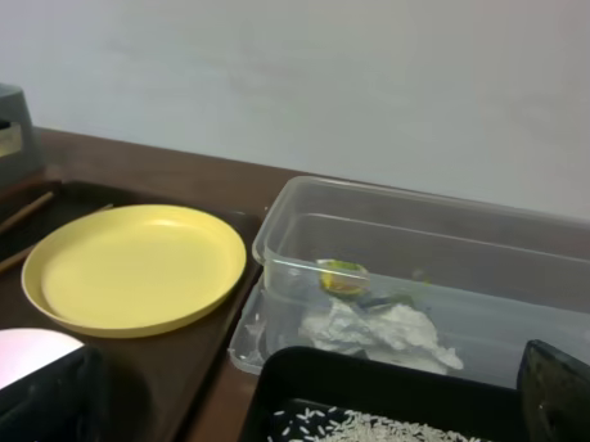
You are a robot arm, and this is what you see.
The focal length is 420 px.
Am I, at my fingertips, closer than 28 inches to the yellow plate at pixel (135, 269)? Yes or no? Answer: Yes
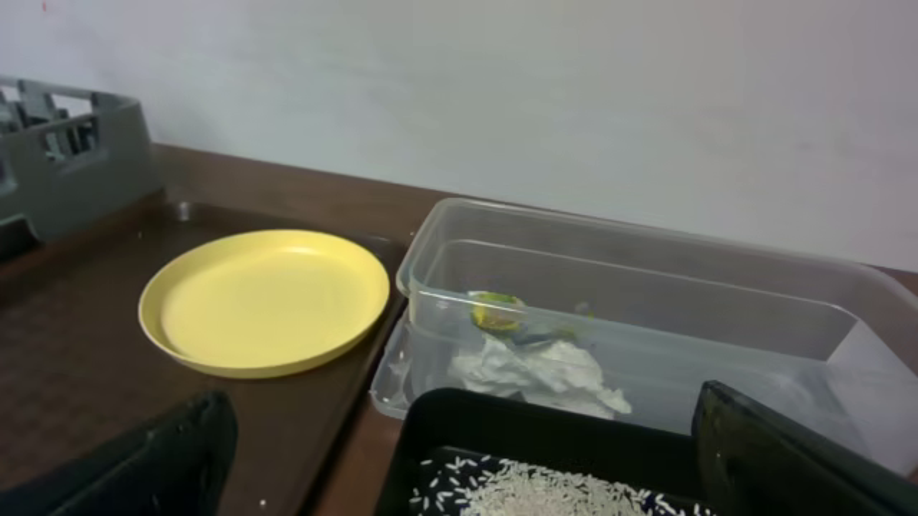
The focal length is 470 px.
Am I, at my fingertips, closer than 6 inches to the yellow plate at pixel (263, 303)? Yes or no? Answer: No
